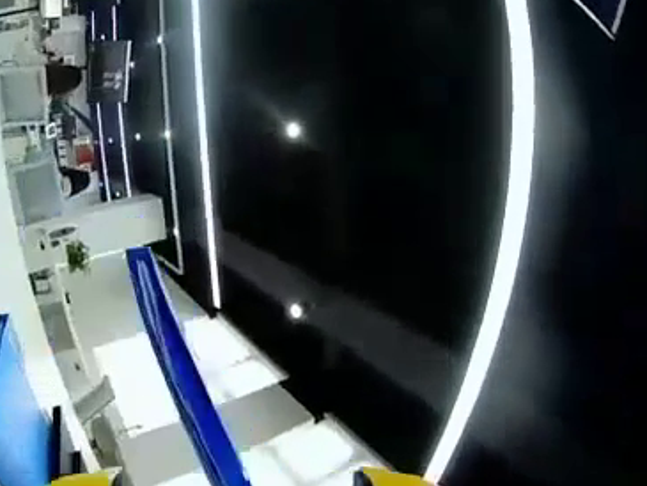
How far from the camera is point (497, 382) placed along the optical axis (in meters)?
2.11

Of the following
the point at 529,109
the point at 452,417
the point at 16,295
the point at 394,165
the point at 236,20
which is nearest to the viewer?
the point at 16,295

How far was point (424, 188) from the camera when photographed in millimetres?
2377

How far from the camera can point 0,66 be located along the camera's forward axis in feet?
4.94

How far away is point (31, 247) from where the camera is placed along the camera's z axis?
7.553 ft

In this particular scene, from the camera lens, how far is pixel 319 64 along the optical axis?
2728 mm

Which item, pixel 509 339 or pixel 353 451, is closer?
pixel 509 339

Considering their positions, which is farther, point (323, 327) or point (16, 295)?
point (323, 327)

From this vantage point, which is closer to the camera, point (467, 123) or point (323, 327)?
point (467, 123)

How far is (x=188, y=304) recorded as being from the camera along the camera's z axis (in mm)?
5203

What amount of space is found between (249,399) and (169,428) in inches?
33.44

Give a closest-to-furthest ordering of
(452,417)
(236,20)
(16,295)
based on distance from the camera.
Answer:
(16,295)
(452,417)
(236,20)

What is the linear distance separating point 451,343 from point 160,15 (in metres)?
5.34

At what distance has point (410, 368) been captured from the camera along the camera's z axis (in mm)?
2691

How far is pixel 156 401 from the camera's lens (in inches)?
126.66

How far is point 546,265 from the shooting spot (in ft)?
5.95

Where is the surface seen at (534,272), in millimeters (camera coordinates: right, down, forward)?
(1207, 114, 1877)

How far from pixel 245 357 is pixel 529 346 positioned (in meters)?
3.13

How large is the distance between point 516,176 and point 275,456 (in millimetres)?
2729

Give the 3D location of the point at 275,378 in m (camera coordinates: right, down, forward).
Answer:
(-0.484, 1.434, 3.766)

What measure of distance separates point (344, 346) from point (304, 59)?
2.46 metres

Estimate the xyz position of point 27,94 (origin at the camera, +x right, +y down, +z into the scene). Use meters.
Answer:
(-1.788, -1.057, 1.706)

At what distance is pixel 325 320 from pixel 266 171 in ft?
4.92
